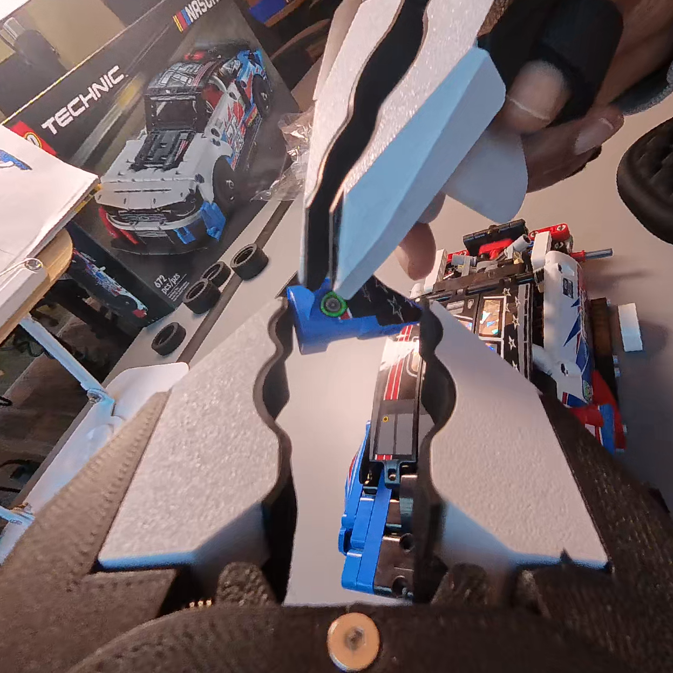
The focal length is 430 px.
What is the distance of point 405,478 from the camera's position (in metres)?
0.182

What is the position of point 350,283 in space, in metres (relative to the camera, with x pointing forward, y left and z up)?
(0.117, -0.004, 0.014)

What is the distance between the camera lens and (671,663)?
1.94 inches

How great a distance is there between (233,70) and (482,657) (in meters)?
0.730

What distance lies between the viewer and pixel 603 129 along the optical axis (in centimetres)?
15.1

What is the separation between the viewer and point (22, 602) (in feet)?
0.193

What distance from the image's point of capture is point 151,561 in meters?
0.063

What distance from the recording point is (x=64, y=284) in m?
1.968

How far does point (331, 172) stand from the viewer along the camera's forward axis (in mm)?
125

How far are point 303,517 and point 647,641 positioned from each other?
239mm

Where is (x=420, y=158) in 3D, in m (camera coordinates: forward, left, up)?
(0.105, -0.021, 0.043)

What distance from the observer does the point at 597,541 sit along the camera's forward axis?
0.063 meters

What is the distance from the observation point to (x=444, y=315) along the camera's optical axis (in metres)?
0.120

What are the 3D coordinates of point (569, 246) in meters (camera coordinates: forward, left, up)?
(0.264, -0.146, 0.055)
